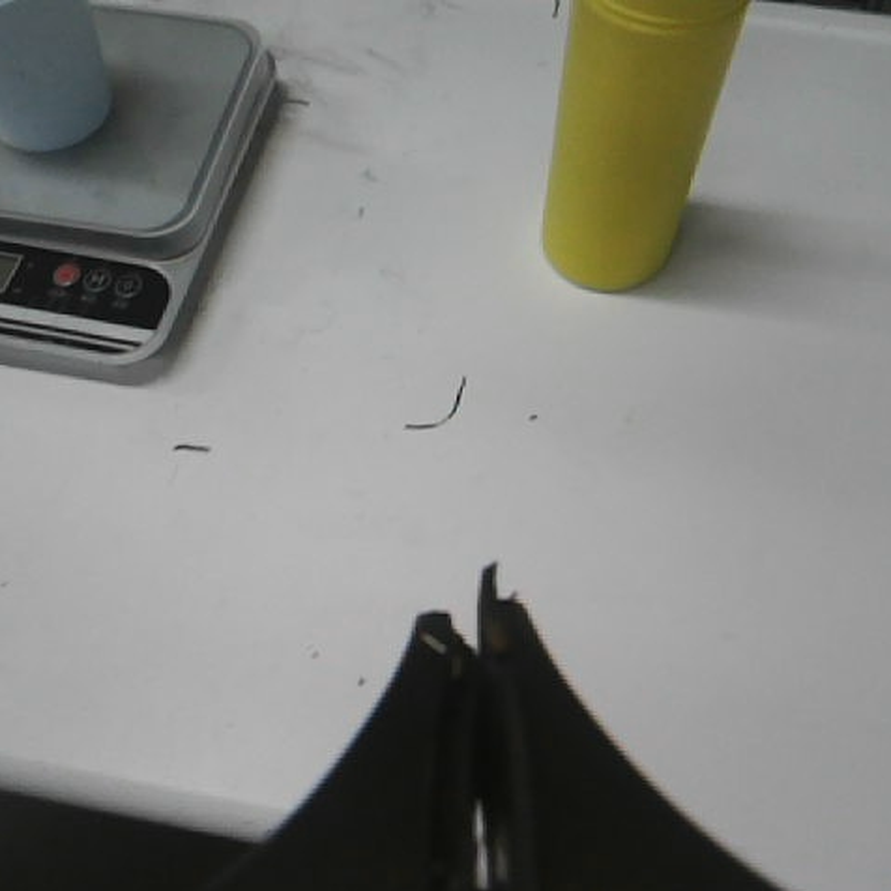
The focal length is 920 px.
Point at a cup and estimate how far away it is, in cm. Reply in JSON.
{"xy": [23, 60], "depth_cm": 37.9}
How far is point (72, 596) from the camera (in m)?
0.364
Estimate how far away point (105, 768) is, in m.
0.332
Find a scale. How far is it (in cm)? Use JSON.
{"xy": [60, 261], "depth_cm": 42.0}
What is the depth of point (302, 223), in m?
0.459
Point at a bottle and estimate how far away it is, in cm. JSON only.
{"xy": [646, 60], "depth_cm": 32.0}
